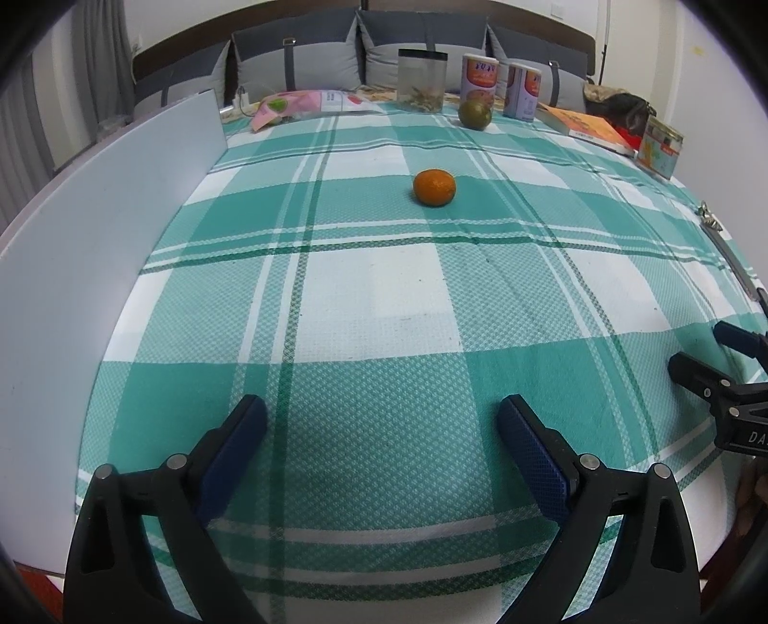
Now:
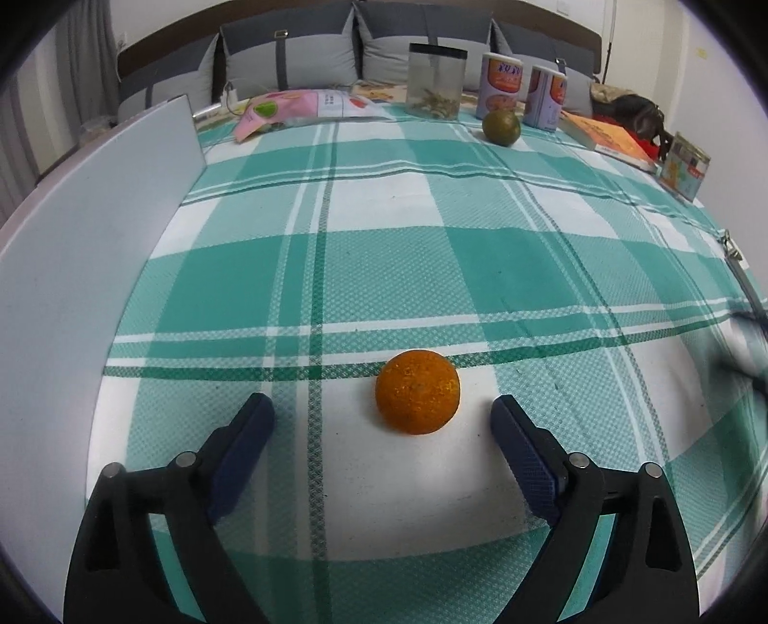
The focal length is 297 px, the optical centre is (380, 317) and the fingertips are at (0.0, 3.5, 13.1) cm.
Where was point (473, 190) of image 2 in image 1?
[439, 155]
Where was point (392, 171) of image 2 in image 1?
[376, 145]
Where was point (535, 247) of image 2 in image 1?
[483, 187]
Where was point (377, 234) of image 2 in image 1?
[359, 179]
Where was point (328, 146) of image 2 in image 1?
[328, 132]
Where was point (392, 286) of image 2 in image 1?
[366, 205]
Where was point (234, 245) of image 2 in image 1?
[253, 191]
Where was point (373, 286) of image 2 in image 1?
[352, 205]
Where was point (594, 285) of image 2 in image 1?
[534, 211]
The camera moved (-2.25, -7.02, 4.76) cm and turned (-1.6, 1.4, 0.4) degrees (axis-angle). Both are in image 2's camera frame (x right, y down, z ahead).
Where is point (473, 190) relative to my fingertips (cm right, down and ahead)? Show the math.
Match in image 1: (439, 155)
Lens distortion: too large to triangulate
Depth by eye ≈ 21.5 cm
Right of the camera ≈ 7.5 cm
Down from the camera ≈ -10.2 cm
Offset = (right, down, depth) - fingertips = (7.5, -10.2, 21.5) - (0.0, 3.5, 13.1) = (7.5, -13.7, 8.4) cm
Between the fingers? no
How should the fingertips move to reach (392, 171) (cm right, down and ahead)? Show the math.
Match in image 1: (376, 145)
Lens distortion: too large to triangulate
Depth by eye ≈ 23.3 cm
Right of the camera ≈ 1.0 cm
Down from the camera ≈ -12.6 cm
Offset = (right, down, depth) - fingertips = (1.0, -12.6, 23.3) - (0.0, 3.5, 13.1) = (1.0, -16.1, 10.2) cm
Between the fingers? no
